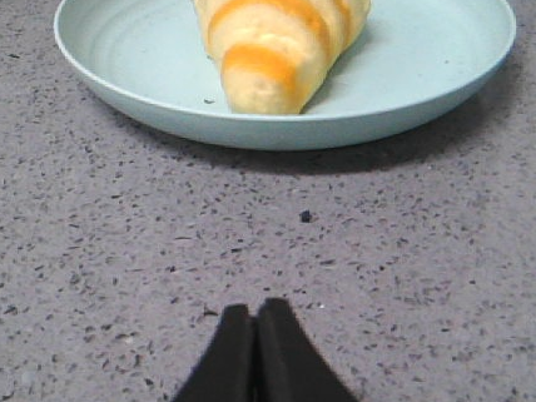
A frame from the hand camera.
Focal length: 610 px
Operator: For alignment with the bread at 274,13, how should the TCP move across and up or down in its own frame? (Unit: centimeters)
Robot: Lining up the fingers on the bread at 274,13 means moving them 0.8 centimeters right and 4.7 centimeters up.
Operator: Gripper pointing at the pale green plate at 425,44 with under 5 centimeters of offset from its axis? (yes/no)
Robot: No
Operator: How much farther forward along the approach axis is the bread at 274,13 than the fingertips? (Unit: centimeters)
Robot: In the gripper's forward direction, the gap from the tips to the bread at 274,13 measures 15.8 centimeters.
Operator: Would the hand remain short of the pale green plate at 425,44 following a 40 centimeters forward move along its axis? (yes/no)
Robot: No
